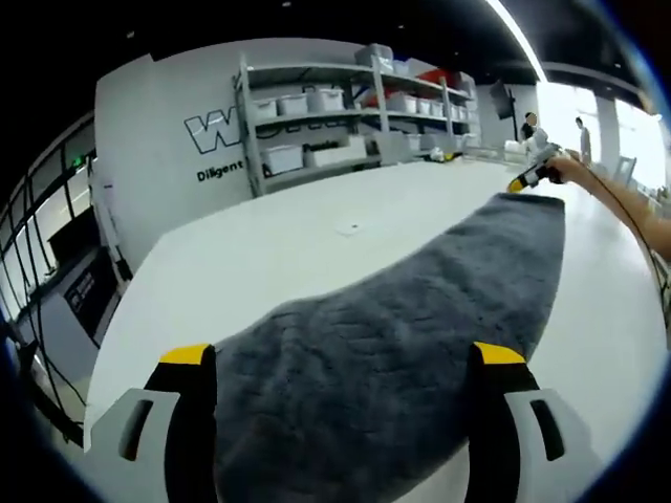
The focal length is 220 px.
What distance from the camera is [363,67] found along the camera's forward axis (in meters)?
1.891

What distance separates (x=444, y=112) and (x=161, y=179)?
4.088m

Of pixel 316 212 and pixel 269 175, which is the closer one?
pixel 316 212

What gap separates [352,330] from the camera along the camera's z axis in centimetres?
17.0

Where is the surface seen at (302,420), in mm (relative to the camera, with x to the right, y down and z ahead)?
(-23, 103, 104)

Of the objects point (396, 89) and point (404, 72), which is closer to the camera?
point (404, 72)

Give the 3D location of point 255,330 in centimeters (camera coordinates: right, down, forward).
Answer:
(-7.7, 7.2, 18.2)

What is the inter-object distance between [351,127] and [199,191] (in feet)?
6.990

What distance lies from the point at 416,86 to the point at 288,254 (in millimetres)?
3652

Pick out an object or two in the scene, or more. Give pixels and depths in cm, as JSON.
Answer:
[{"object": "shelves", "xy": [347, 104], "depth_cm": 260.6}, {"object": "grey towel", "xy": [398, 325], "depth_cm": 17.1}, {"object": "table", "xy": [262, 252], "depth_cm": 36.0}, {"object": "metal shelving rack", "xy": [315, 115], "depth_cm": 188.1}]

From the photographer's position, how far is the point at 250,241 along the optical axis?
16.20 inches

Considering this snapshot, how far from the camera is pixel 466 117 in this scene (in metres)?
3.177

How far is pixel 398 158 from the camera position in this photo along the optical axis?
219.1 centimetres

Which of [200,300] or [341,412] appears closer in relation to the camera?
[341,412]

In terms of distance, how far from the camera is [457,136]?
10.001ft

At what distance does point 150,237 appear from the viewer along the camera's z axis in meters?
1.733

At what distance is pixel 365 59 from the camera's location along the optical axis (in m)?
2.077

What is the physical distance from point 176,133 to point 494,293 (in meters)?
2.698
